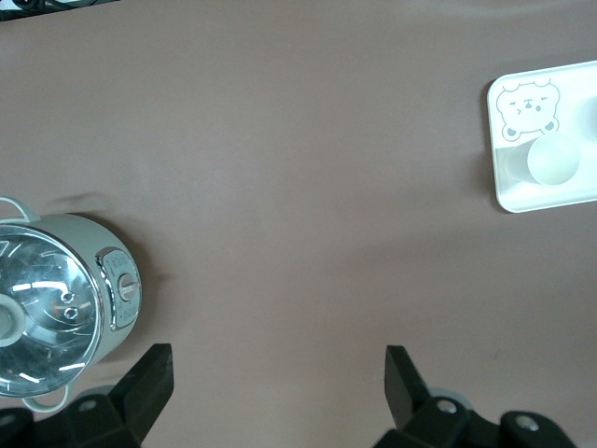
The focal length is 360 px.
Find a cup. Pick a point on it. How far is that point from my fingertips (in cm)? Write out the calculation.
Where the fingertips would meet: at (278, 364), depth ~ 16.4 cm
Cup: at (546, 161), depth ~ 52.6 cm
Forward = object depth - fingertip depth = 52.6 - 16.4 = 36.2 cm
Right of the fingertips ~ 37.0 cm
Down from the fingertips ~ -16.1 cm
Straight-line distance = sqrt(forward**2 + right**2 + down**2) = sqrt(36.2**2 + 37.0**2 + (-16.1)**2) = 54.2 cm
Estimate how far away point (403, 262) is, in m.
0.612
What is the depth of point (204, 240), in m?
0.609
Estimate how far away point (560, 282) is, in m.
0.616
